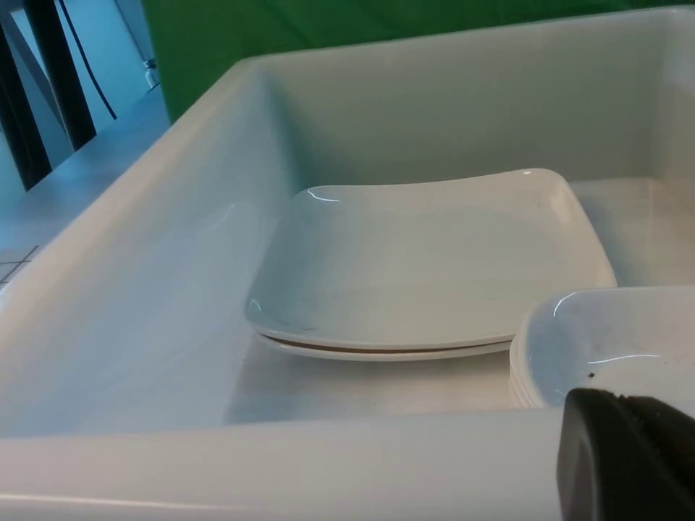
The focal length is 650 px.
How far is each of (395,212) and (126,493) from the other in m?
0.43

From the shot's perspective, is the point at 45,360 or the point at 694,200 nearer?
the point at 45,360

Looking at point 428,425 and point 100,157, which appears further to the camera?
point 100,157

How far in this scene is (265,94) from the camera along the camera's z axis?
565mm

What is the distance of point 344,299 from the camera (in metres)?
0.46

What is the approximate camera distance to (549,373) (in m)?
0.30

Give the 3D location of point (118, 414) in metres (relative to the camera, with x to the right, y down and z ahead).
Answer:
(-0.097, 0.065, 0.282)

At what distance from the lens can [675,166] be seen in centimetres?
53.8

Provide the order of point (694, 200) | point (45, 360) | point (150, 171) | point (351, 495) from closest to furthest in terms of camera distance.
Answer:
1. point (351, 495)
2. point (45, 360)
3. point (150, 171)
4. point (694, 200)

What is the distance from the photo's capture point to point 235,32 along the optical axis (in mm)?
618

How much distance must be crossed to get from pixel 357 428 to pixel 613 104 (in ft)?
1.64

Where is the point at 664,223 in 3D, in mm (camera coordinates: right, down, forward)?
(249, -29, 507)

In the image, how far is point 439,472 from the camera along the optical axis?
0.452 feet

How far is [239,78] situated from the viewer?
532 millimetres

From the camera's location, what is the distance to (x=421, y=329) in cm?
41.5

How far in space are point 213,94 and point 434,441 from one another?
1.329 feet

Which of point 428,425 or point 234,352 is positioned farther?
point 234,352

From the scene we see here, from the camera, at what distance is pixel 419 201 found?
566 mm

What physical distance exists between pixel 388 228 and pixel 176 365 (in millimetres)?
247

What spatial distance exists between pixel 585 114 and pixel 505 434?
48.6 cm

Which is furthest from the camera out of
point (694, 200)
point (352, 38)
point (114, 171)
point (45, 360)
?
point (114, 171)

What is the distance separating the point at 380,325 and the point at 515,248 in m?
0.13

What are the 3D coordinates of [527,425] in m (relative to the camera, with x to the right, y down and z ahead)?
(0.040, 0.037, 0.145)
